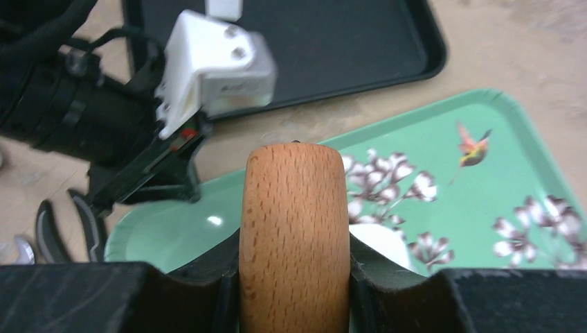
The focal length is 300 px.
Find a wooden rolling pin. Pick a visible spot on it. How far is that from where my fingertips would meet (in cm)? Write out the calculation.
Where the fingertips would meet: at (295, 223), depth ≈ 14.8 cm
Wooden rolling pin: at (294, 250), depth ≈ 8.3 cm
Forward = object depth − fingertip depth = 8.3 − 14.8 = -6.5 cm
Right of the fingertips ≈ 0.1 cm
Down from the fingertips ≈ -0.4 cm
Straight-line distance = √(forward² + right² + down²) = √((-6.5)² + 0.1² + (-0.4)²) = 6.5 cm
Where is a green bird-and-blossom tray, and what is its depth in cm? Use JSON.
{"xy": [463, 201], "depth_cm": 31.2}
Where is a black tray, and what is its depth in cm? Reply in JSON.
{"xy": [351, 46], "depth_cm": 35.2}
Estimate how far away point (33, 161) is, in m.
0.301
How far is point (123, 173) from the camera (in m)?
0.185
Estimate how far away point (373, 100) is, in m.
0.338
